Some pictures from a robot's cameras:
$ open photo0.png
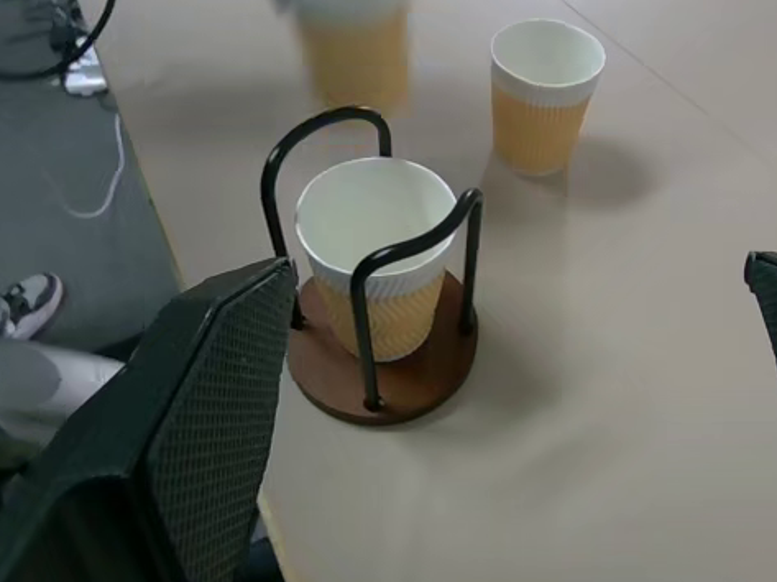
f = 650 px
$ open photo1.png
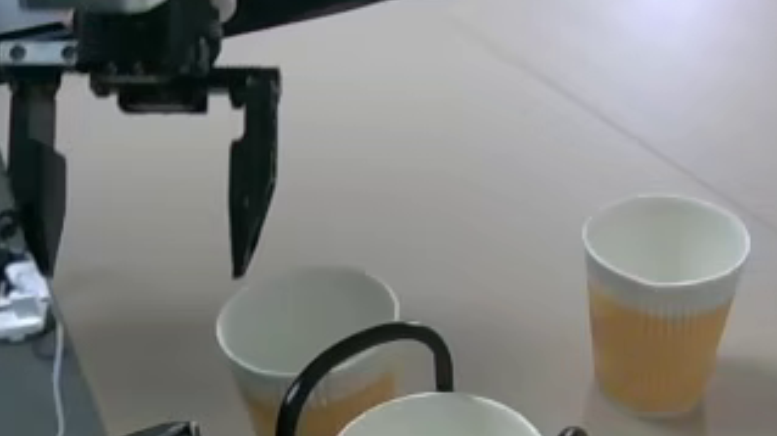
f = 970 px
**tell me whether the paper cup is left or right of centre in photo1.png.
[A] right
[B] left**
A

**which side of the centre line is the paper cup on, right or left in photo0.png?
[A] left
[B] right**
B

